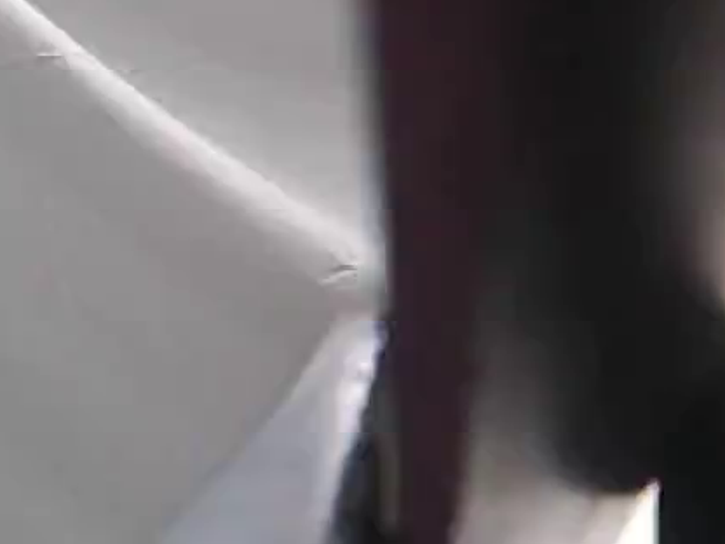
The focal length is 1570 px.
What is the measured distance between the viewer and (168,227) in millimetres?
1348

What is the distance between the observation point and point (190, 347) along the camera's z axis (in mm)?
1371

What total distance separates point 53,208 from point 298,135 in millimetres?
265

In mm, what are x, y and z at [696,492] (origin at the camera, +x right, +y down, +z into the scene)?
(21, 14, 103)

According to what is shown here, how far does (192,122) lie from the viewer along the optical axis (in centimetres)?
136.8

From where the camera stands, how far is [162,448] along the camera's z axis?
136.0 centimetres

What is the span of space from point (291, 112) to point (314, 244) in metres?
0.124

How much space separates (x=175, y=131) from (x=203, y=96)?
0.142 feet

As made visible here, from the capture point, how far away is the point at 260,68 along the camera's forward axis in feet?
4.641

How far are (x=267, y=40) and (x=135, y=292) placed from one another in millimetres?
262

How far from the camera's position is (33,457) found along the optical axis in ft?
4.205

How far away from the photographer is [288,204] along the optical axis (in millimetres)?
1438

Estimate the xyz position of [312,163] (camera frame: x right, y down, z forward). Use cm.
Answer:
(-4.6, -10.0, 145.7)

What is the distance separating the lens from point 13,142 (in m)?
1.243
